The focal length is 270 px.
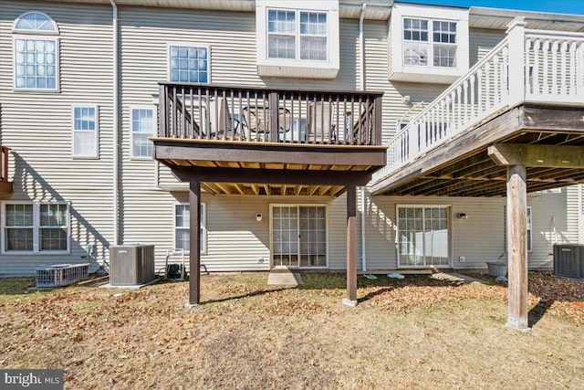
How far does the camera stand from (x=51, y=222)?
777 centimetres

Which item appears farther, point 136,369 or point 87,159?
point 87,159

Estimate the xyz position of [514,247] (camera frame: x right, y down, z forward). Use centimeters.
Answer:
(327, 76, 402)

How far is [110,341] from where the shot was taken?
3.74 meters

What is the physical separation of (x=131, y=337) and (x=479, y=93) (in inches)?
240

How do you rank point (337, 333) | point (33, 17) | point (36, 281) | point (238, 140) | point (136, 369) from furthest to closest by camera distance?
point (33, 17), point (36, 281), point (238, 140), point (337, 333), point (136, 369)

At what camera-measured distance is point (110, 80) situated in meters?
7.96

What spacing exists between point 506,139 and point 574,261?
6.58 metres

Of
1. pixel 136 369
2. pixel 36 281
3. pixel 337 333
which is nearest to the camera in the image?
pixel 136 369

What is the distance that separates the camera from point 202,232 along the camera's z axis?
26.3ft

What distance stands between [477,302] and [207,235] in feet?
22.1

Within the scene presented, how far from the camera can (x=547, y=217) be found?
28.6 ft

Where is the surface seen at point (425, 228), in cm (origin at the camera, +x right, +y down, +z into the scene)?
(421, 106, 861)

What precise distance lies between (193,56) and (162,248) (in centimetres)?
577

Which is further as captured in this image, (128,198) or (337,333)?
(128,198)

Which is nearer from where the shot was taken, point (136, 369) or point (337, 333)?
point (136, 369)

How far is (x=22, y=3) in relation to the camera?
7723 millimetres

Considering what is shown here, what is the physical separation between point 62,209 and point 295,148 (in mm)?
7424

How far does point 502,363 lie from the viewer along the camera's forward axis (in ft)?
10.6

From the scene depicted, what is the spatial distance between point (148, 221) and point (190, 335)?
16.6 ft

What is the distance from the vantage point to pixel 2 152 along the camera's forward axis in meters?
7.25

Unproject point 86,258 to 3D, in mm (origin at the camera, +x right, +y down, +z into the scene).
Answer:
(-5835, 1811, 7754)

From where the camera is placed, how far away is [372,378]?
2906mm
